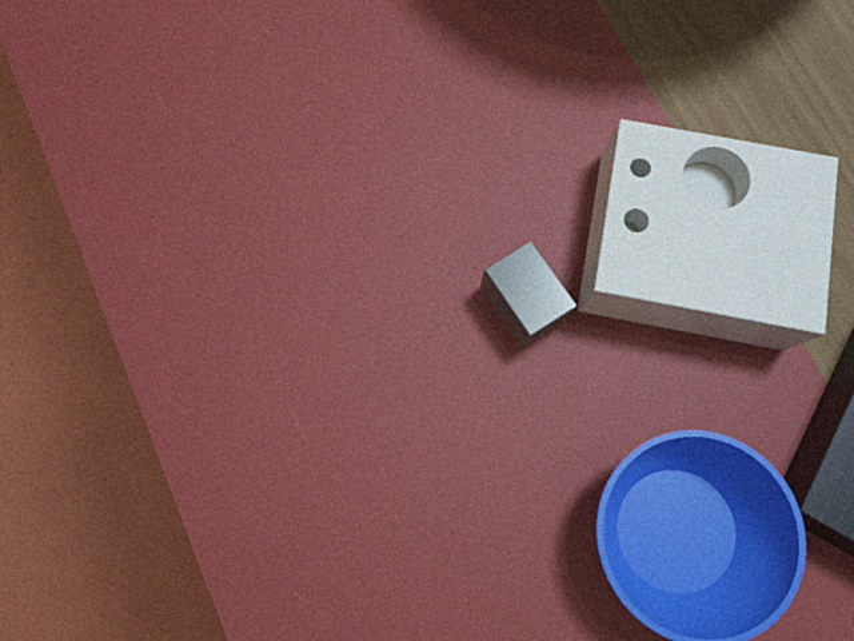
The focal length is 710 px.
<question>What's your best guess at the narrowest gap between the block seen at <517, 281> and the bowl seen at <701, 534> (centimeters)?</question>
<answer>6.4</answer>
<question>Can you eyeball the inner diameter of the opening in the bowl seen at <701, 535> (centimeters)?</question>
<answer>7.8</answer>
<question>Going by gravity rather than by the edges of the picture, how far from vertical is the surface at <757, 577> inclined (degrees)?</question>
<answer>28</answer>
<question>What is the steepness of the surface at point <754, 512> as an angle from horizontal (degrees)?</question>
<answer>60</answer>
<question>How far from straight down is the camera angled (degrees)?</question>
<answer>13</answer>
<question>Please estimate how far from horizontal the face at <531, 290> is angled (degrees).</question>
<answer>0</answer>
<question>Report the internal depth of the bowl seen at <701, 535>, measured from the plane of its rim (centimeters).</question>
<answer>2.9</answer>
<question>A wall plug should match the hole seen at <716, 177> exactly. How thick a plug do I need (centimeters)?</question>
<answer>3.1</answer>
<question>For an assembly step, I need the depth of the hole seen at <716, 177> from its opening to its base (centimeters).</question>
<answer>1.6</answer>
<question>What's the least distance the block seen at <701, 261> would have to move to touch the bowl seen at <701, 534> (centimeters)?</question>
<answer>5.1</answer>
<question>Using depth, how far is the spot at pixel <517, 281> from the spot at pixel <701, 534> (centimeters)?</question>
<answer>13.8</answer>
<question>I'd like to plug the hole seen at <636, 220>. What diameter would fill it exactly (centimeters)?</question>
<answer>1.1</answer>
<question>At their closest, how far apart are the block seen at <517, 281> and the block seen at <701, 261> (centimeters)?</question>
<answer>0.7</answer>
